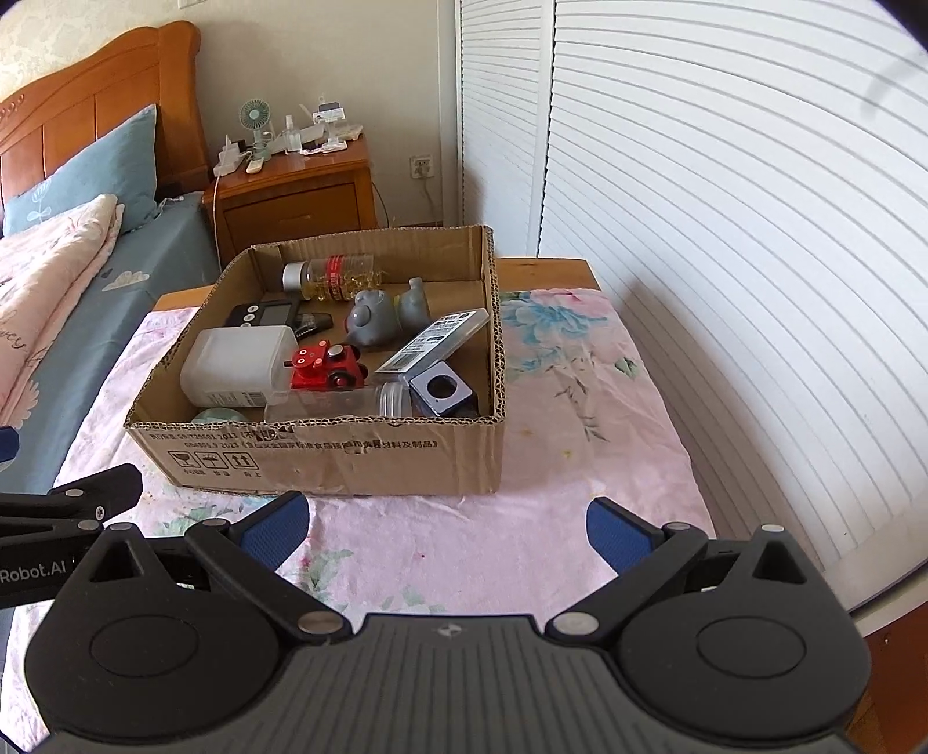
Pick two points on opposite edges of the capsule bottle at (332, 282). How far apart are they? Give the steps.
Real size ≈ 4.4 cm
Edge pixels: (331, 255), (333, 301)
Apparent size = √((333 - 331)² + (301 - 255)²) = 46 px
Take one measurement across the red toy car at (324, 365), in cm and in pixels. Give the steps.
Real size ≈ 4.7 cm
Edge pixels: (292, 367), (361, 364)
Apparent size = √((361 - 292)² + (367 - 364)²) = 69 px
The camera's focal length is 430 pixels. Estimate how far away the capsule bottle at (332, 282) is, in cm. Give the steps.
Depth = focal length · real size / apparent size = 430 · 4.4 / 46 = 41.1 cm
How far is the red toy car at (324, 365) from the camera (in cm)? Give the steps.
Depth = focal length · real size / apparent size = 430 · 4.7 / 69 = 29.3 cm
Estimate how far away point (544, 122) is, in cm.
65.4
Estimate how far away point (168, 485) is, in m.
0.289
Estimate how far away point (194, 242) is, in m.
0.928
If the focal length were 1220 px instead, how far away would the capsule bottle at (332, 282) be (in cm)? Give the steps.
Depth = focal length · real size / apparent size = 1220 · 4.4 / 46 = 116.7 cm
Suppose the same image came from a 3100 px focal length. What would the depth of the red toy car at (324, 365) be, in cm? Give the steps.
Depth = focal length · real size / apparent size = 3100 · 4.7 / 69 = 211.2 cm
